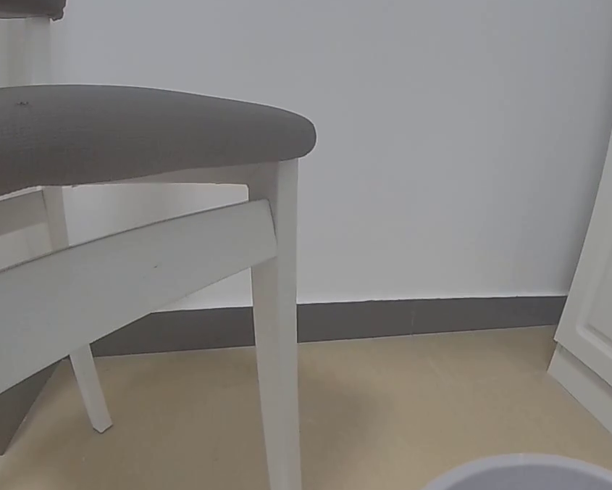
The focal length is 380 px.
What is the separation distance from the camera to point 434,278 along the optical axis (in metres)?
0.821

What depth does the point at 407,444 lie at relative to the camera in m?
0.507

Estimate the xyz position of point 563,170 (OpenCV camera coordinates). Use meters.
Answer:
(0.597, -0.209, 0.779)

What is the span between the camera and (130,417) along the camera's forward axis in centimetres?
57.1

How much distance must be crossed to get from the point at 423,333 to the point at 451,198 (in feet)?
1.063

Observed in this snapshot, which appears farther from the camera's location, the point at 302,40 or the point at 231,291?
the point at 231,291

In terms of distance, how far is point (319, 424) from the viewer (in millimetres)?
562

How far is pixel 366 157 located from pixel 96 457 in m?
0.694

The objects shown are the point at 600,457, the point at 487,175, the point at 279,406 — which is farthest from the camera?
the point at 487,175

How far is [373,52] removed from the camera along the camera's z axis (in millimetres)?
672

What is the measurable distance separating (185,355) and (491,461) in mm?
681

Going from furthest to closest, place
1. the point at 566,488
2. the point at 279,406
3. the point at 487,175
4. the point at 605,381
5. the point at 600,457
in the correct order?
the point at 487,175 → the point at 605,381 → the point at 600,457 → the point at 279,406 → the point at 566,488

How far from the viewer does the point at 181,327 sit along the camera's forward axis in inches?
30.07

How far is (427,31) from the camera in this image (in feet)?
2.193

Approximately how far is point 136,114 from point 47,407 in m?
0.693

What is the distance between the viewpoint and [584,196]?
0.803 m

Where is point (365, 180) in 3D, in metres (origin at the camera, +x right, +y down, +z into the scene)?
(0.113, -0.127, 0.741)

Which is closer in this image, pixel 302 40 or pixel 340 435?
pixel 340 435

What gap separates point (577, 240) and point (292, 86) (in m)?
0.783

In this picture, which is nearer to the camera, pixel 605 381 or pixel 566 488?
pixel 566 488

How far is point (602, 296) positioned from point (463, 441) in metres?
0.374

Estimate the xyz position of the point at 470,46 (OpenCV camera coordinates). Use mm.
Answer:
(303, -409, 682)

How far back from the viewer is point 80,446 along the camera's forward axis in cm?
50.2
